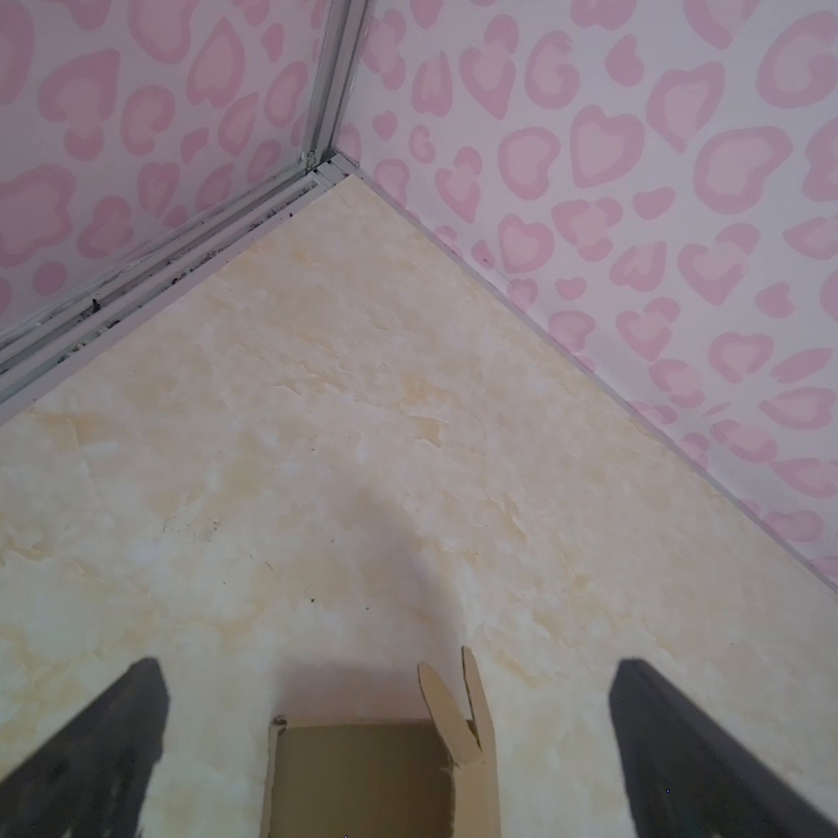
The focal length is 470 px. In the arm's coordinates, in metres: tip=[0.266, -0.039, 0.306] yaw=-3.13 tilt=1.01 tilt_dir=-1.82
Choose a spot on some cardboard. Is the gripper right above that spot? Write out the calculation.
Cardboard: at (355, 778)
Where the gripper would land: (232, 685)
Gap right in the picture ≈ 0.093 m
Gap up in the picture ≈ -0.055 m
Picture right, in the arm's axes = (cos(yaw), sin(yaw)) = (cos(-3.13), sin(-3.13)) = (-1.000, -0.012)
Picture up, in the arm's axes = (-sin(yaw), cos(yaw)) = (0.012, -1.000)
Move = gap right · picture right + gap up · picture up = 0.093 · (-1.000, -0.012) + (-0.055) · (0.012, -1.000) = (-0.094, 0.054) m
Goal = tip + move = (0.266, -0.039) + (-0.094, 0.054) = (0.172, 0.015) m
Distance to move = √((-0.094)² + 0.054²) = 0.108 m
Lined up (within 0.02 m)? 0.108 ≥ 0.02, so no
